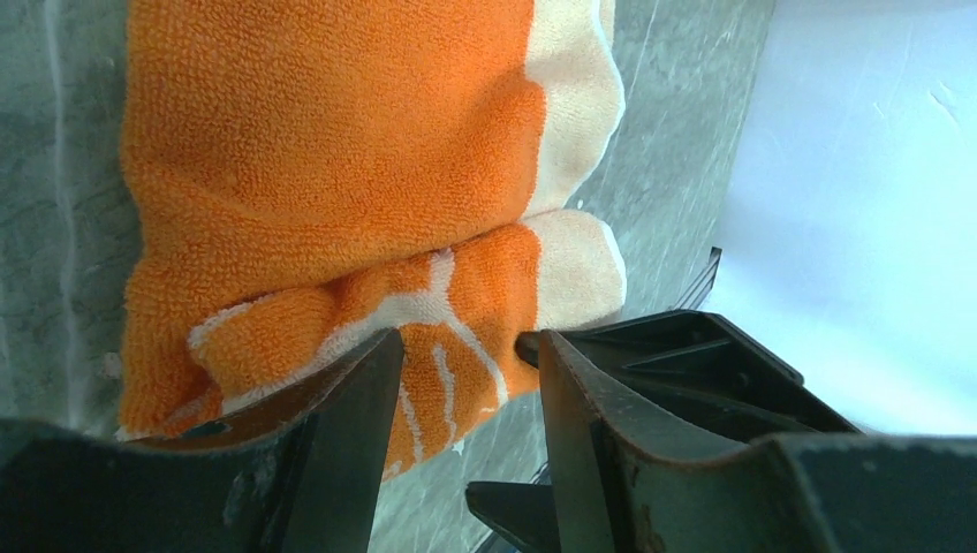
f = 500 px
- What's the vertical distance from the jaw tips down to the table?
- 5.3 cm
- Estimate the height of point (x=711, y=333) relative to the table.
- 10.6 cm
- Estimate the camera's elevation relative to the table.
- 13.0 cm
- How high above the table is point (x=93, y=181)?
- 0.0 cm
